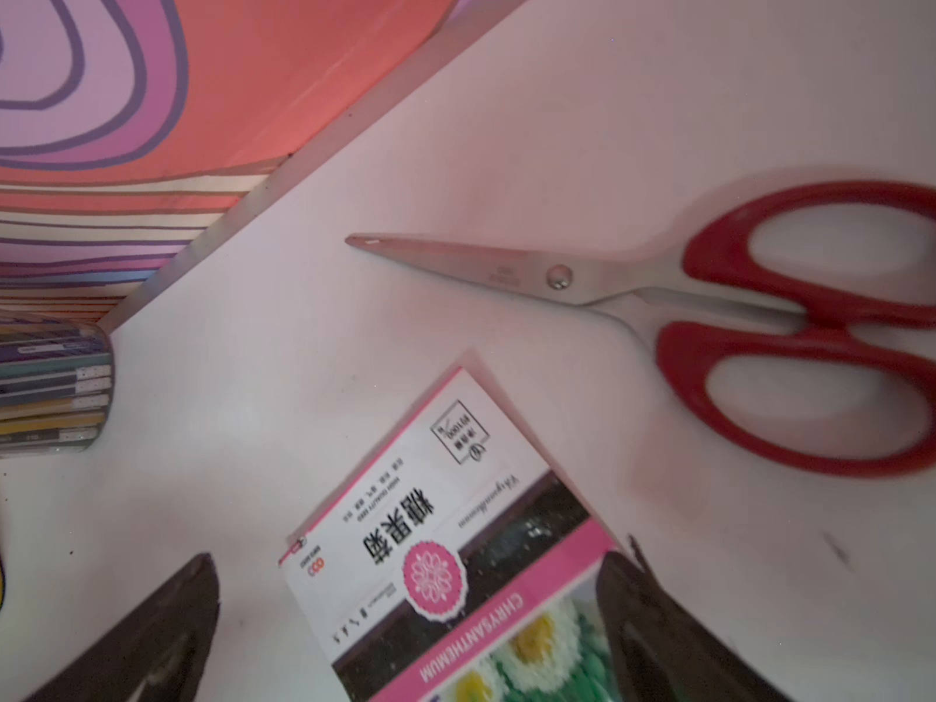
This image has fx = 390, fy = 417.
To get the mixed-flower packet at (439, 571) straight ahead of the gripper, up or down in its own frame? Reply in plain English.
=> For pointing at the mixed-flower packet at (439, 571), the required vertical shift in the end effector's frame is down.
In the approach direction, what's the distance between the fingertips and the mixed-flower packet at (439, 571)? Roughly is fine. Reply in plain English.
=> The forward distance from the fingertips along the gripper's axis to the mixed-flower packet at (439, 571) is 0.03 m.
